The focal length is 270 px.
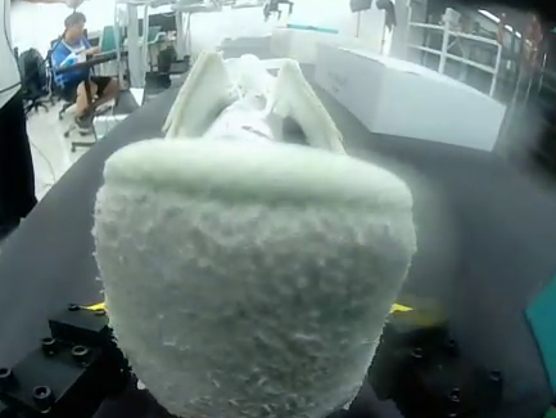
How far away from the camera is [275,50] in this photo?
1.117 m

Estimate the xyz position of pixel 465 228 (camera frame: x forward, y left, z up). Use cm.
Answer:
(20.9, -17.5, -2.0)

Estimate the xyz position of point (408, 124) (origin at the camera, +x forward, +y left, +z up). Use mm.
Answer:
(357, -198, 123)

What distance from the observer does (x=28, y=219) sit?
0.531 feet

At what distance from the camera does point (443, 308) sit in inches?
5.60

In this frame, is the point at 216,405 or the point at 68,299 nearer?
the point at 216,405

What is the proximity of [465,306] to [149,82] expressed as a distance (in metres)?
2.481

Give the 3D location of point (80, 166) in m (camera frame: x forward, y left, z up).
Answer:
(0.235, 0.214, 0.044)

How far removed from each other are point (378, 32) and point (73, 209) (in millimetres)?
4860

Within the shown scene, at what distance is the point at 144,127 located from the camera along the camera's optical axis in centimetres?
32.3

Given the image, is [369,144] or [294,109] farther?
[369,144]

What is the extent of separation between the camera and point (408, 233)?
0.047 meters

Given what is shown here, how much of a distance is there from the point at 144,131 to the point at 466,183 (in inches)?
16.43

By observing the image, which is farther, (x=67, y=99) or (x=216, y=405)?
(x=67, y=99)

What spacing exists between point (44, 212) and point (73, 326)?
0.187 m

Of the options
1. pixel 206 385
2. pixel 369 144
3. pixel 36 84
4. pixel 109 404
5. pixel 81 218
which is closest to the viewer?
pixel 206 385

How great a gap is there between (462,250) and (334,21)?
14.595ft

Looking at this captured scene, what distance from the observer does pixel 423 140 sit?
0.372m

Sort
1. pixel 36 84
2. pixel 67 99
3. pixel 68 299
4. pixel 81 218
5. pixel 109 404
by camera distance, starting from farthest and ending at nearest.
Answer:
pixel 36 84 > pixel 67 99 > pixel 81 218 > pixel 68 299 > pixel 109 404

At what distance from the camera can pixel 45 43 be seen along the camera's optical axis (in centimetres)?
243.1

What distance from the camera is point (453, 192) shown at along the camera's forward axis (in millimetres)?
257

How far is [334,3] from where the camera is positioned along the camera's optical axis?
3251 millimetres

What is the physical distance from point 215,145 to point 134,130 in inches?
13.32
